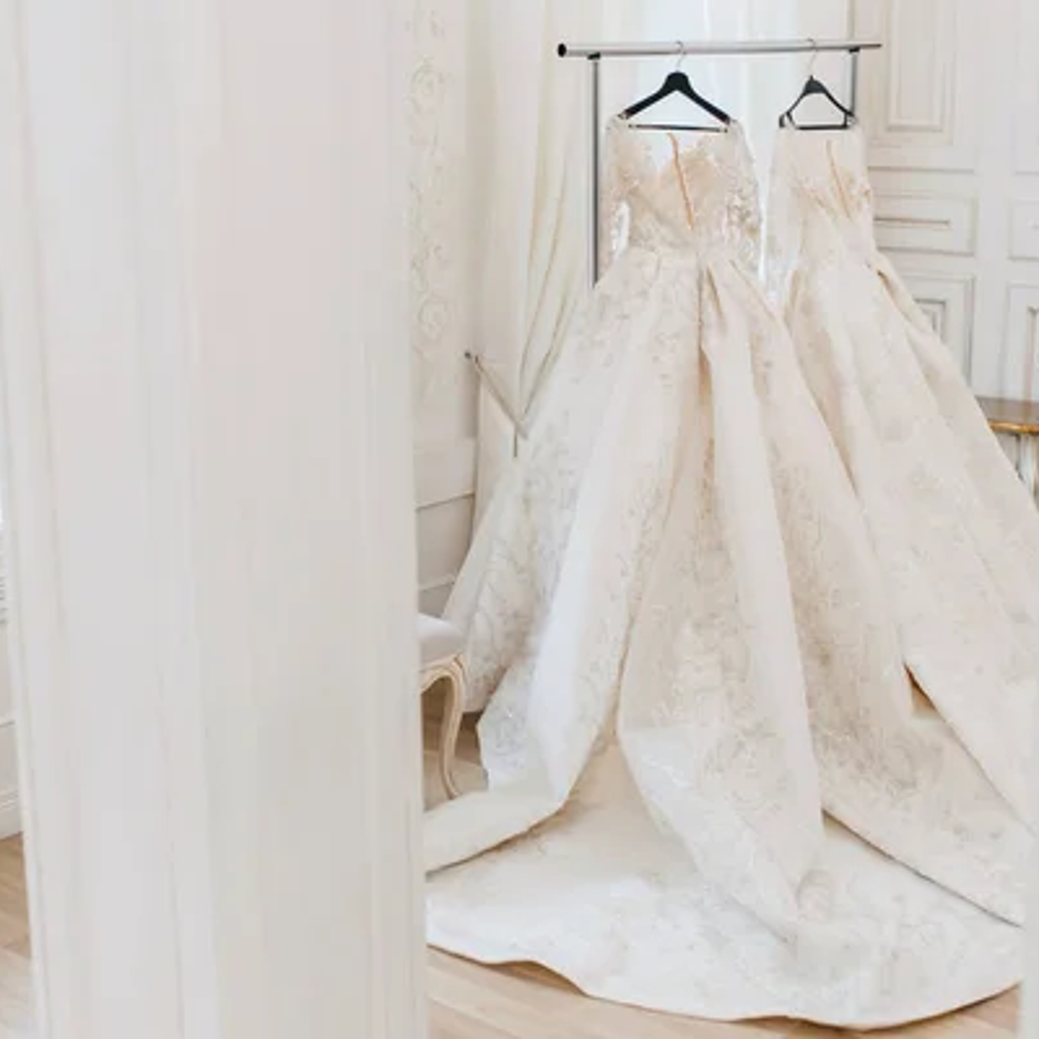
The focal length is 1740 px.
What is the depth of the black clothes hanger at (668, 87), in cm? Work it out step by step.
Opposite edges: (688, 54), (621, 121)
Real size ≈ 19.0 cm
Apparent size = √((688 − 621)² + (121 − 54)²) = 95 px
Distance = focal length × real size / apparent size = 1740 × 19.0 / 95 = 348.0 cm
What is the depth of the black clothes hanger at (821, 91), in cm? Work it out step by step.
Opposite edges: (848, 50), (848, 129)
Real size ≈ 17.6 cm
Apparent size = 129 − 50 = 79 px
Distance = focal length × real size / apparent size = 1740 × 17.6 / 79 = 387.6 cm
